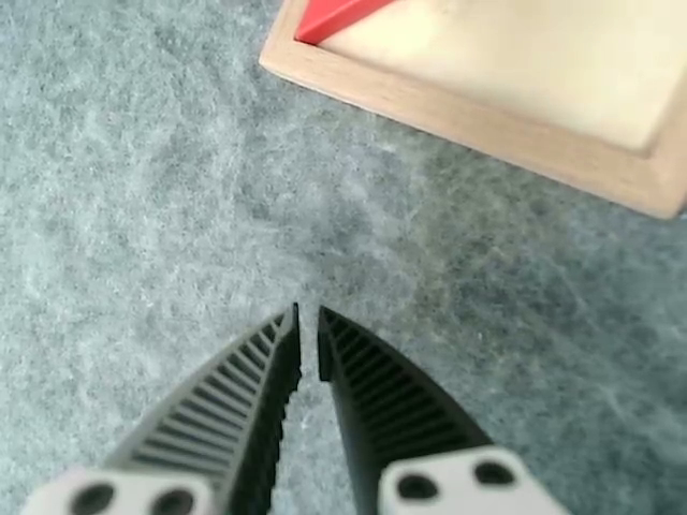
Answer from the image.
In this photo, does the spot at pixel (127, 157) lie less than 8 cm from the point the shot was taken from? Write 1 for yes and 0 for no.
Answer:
0
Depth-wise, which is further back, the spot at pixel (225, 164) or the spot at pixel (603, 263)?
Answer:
the spot at pixel (225, 164)
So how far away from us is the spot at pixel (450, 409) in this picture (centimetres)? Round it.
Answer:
approx. 9 cm
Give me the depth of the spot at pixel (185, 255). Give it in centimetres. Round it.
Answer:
approx. 17 cm
